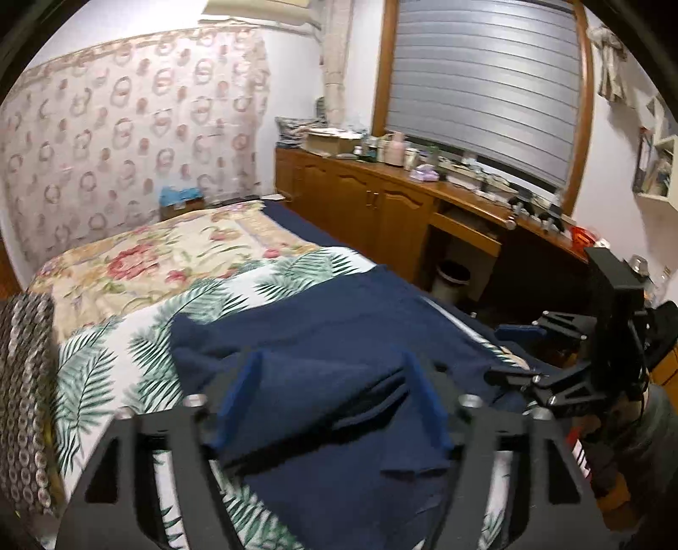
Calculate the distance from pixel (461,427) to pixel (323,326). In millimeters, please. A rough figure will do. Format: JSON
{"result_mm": 239}
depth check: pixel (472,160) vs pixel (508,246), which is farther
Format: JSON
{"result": "pixel (472,160)"}
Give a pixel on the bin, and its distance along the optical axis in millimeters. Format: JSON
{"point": [451, 277], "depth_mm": 1482}
